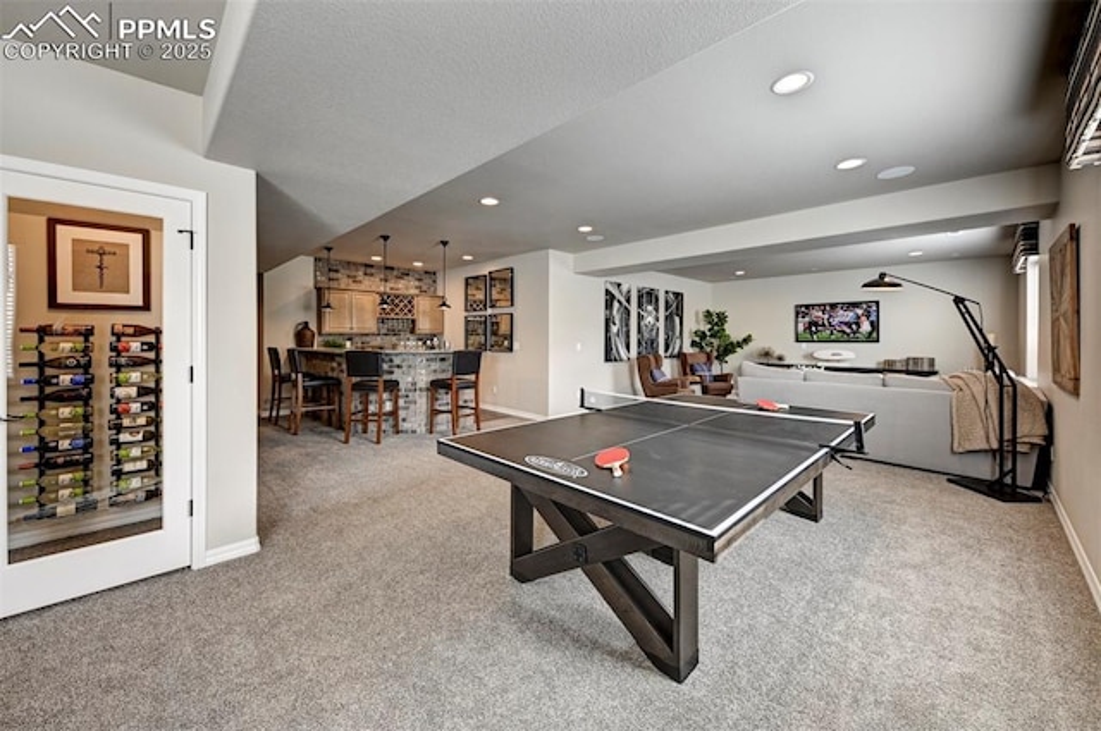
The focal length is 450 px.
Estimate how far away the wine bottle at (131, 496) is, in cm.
231.1
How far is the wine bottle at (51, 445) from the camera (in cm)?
217.6
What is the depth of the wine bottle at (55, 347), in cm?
212.3
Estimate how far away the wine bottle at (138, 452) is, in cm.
232.0
